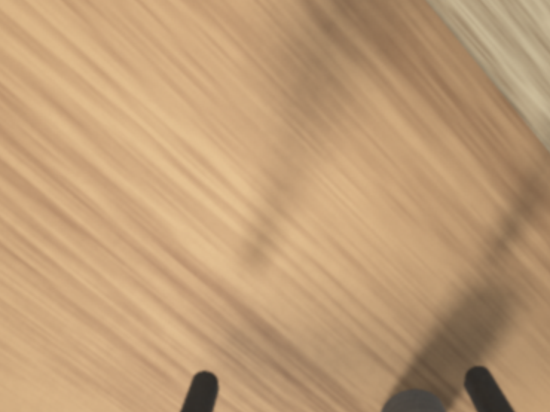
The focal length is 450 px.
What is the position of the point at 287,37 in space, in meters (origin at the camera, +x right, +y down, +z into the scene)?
(0.004, -0.051, 0.137)

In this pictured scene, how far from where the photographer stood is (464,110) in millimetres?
140

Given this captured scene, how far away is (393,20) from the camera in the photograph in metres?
0.13

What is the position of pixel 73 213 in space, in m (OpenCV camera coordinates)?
(-0.067, 0.003, 0.157)

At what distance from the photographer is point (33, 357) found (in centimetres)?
17.4

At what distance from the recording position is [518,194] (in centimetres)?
14.7

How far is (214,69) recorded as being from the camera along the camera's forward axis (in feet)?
0.46

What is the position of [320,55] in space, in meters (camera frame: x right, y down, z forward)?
(0.015, -0.046, 0.138)

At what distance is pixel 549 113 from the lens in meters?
0.14

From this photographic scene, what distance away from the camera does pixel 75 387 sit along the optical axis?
177mm

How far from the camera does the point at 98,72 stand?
14.3 centimetres

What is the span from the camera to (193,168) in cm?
15.0
